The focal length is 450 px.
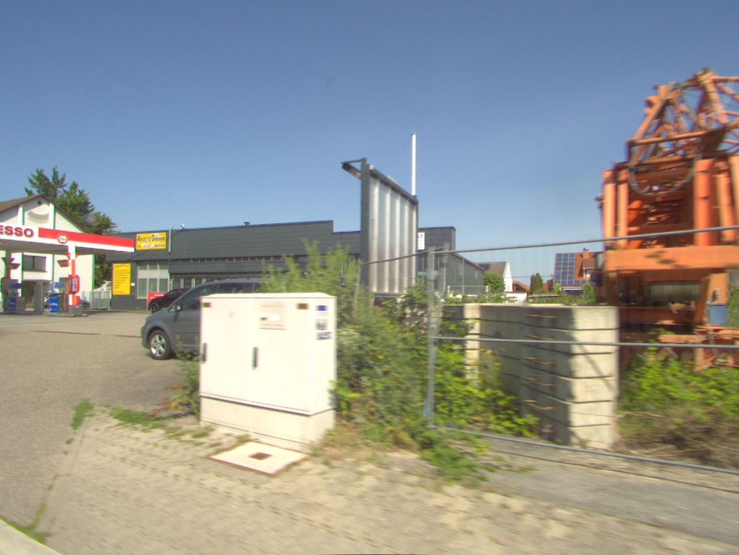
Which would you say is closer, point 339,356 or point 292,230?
point 339,356

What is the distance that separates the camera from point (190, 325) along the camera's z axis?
9059mm

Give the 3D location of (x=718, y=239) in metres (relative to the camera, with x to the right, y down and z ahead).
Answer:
(3.33, -0.35, 4.32)

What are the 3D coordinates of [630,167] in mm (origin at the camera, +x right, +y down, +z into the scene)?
(2984, -1206, 5199)

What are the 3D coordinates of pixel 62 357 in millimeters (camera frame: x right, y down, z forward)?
(-6590, 1651, 9715)

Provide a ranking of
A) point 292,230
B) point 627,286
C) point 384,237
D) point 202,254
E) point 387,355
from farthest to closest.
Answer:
point 202,254 > point 292,230 > point 384,237 > point 627,286 > point 387,355

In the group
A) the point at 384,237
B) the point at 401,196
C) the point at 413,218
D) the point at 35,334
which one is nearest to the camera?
the point at 384,237

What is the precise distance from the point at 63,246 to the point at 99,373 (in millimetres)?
23760

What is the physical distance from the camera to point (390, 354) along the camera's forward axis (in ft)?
18.2

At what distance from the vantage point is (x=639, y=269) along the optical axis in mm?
4518

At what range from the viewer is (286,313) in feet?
14.4

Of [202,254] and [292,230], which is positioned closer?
[292,230]

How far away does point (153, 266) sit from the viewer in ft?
119

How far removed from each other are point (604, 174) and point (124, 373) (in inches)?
314

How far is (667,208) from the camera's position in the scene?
6.66 m

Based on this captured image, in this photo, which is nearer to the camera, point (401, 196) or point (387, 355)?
point (387, 355)

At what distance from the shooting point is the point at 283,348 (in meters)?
4.39

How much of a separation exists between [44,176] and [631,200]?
68239 mm

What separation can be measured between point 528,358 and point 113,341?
11.2 meters

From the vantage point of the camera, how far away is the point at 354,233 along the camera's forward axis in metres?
30.0

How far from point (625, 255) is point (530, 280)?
2433 inches

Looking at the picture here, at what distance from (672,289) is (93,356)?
10502 mm

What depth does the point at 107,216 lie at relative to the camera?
2393 inches
